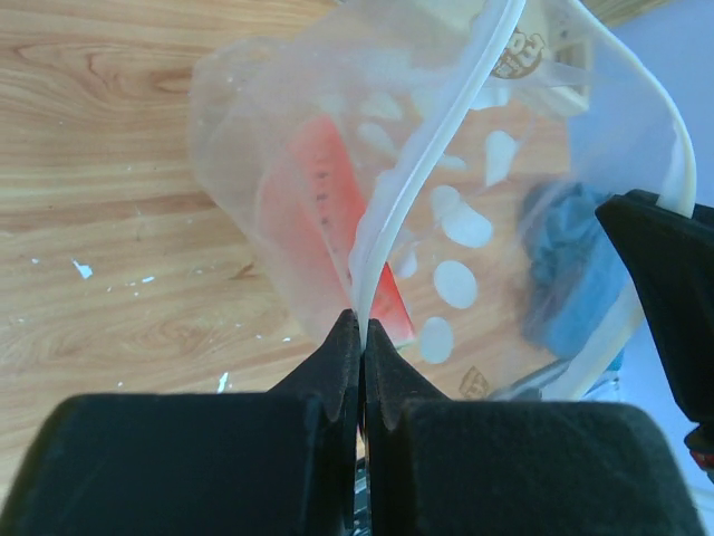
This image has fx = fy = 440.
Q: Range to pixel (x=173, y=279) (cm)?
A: ~33.8cm
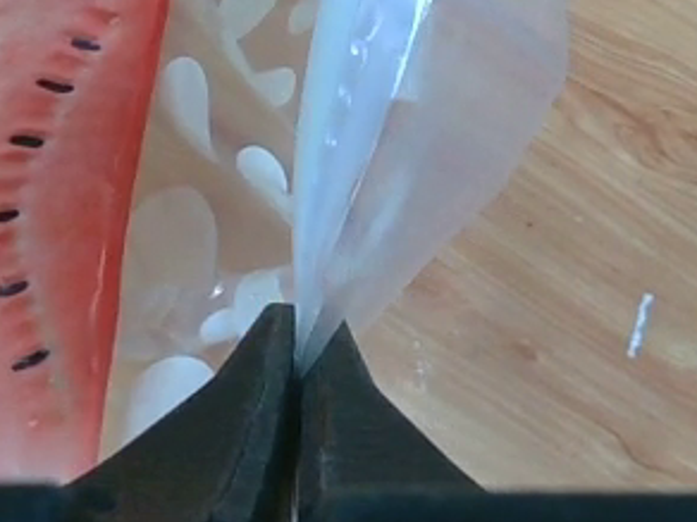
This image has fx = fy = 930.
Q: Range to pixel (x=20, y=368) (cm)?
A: ~20.4cm
